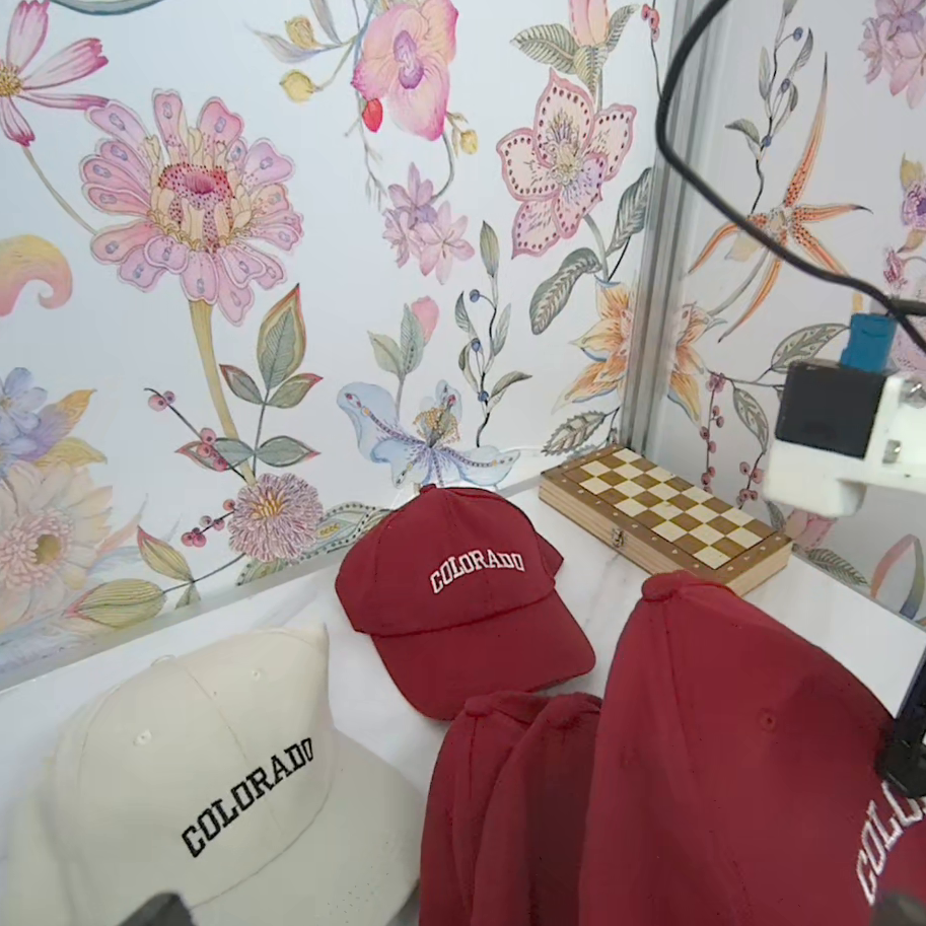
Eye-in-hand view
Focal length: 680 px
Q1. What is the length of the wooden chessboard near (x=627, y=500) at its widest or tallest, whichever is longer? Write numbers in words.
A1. Two hundred forty-four millimetres

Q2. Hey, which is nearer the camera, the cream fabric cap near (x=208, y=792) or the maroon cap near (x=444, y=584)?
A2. The cream fabric cap

